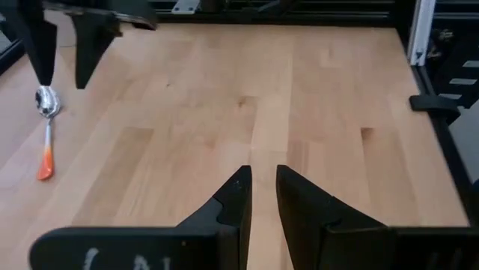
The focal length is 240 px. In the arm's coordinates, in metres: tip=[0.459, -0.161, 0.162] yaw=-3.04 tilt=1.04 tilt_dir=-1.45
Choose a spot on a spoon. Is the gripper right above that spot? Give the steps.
Spoon: at (49, 106)
Going straight down, the gripper lands at: (257, 264)
Gap right in the picture ≈ -0.321 m
Gap up in the picture ≈ 0.224 m
Picture right, in the arm's axes = (cos(yaw), sin(yaw)) = (cos(-3.04), sin(-3.04)) = (-0.995, -0.101)
Picture up, in the arm's axes = (-sin(yaw), cos(yaw)) = (0.101, -0.995)
Move = gap right * picture right + gap up * picture up = -0.321 * (-0.995, -0.101) + 0.224 * (0.101, -0.995) = (0.342, -0.190) m
Goal = tip + move = (0.459, -0.161) + (0.342, -0.190) = (0.801, -0.351) m
Length of the move = sqrt(0.342^2 + (-0.190)^2) = 0.391 m
Lined up (within 0.02 m)? 0.391 >= 0.02, so no
